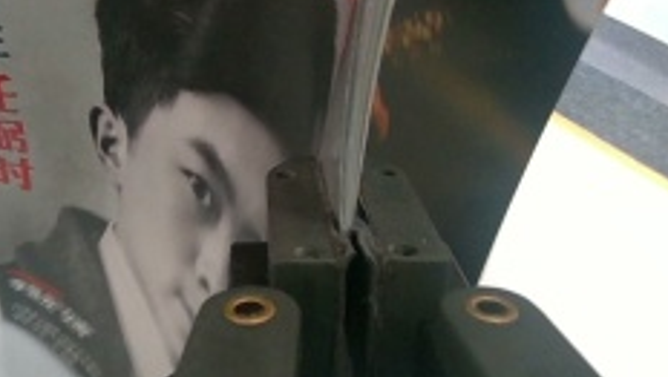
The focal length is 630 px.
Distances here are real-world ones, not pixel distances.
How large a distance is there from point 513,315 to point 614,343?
0.294m

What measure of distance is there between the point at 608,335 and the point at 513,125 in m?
0.183

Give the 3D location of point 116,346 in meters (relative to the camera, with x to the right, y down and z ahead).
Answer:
(-0.086, 0.063, 0.242)

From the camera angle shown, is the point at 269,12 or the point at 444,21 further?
the point at 444,21

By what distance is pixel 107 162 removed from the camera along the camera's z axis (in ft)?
0.636

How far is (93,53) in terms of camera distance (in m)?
0.171

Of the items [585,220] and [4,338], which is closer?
[4,338]

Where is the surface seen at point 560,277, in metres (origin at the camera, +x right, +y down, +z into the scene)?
(0.123, 0.049, 0.357)

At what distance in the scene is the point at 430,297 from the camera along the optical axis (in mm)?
79

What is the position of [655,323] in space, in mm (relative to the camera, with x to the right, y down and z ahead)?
(166, 71, 345)

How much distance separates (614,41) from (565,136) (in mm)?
1552

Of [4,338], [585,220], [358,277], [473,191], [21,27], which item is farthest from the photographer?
[585,220]

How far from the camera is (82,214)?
21.6 centimetres

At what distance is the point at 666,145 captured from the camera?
1.586 m

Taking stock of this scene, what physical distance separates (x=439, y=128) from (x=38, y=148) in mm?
133

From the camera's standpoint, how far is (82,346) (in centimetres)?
26.4

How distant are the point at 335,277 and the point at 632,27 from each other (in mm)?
1938

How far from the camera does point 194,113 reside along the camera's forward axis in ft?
0.527

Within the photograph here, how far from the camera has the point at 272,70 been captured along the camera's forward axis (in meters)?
0.143

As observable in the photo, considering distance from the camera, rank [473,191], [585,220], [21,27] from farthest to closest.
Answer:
[585,220] → [473,191] → [21,27]

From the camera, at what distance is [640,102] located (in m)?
1.704

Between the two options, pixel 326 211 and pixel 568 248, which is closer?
pixel 326 211
